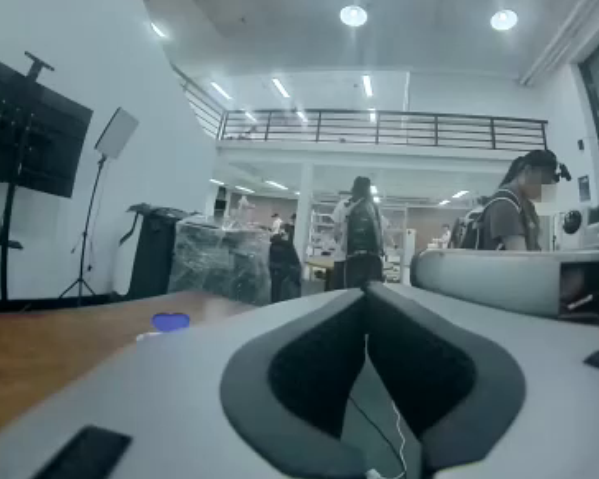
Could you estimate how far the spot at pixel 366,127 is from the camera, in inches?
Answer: 193.7 inches from the camera.
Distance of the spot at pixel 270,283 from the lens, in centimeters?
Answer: Somewhere near 227.1 centimeters.
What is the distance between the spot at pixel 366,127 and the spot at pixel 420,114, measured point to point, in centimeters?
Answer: 128.0 centimeters
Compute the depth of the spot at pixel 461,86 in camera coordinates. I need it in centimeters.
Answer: Maybe 426.0 centimeters.
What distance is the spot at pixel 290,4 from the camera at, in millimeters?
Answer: That's 3848 millimeters.
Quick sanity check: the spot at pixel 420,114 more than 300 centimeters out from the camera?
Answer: Yes.
